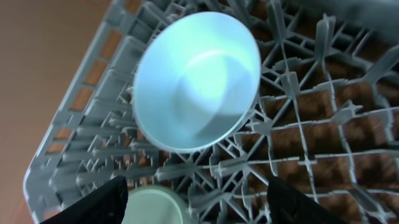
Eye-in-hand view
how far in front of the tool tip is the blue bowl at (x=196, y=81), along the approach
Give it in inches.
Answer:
Still 5.5 in.
